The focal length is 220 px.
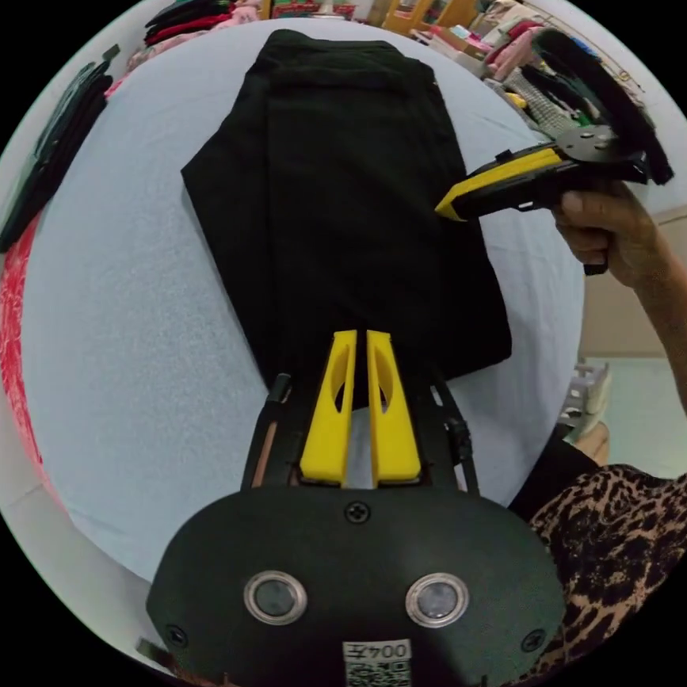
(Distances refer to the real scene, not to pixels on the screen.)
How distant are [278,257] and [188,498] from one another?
0.312 metres

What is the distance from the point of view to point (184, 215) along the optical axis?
0.201 metres

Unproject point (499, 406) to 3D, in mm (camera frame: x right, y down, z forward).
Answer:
(231, 95, 274)

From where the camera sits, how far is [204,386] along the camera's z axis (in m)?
0.208

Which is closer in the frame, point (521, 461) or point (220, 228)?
point (220, 228)

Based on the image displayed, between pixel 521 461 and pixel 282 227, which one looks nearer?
pixel 282 227

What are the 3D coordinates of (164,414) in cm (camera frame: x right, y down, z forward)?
(-20.3, 7.9, 19.8)

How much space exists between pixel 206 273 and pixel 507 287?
0.402 m

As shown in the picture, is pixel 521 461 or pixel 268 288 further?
pixel 521 461

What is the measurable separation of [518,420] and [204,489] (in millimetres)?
470

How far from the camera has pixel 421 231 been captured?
22.8cm

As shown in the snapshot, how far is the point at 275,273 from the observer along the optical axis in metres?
0.208

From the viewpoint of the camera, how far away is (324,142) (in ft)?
0.670

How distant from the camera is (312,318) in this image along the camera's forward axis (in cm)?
21.0

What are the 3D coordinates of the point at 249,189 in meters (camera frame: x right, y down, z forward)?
(-0.108, -0.170, 0.202)

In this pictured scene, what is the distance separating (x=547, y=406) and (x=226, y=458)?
53.0 cm

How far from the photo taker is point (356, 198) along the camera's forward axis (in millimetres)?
215

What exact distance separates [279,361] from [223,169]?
9.31 inches

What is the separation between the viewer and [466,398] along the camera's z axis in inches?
10.27

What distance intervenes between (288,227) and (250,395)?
177mm

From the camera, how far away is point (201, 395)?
207mm
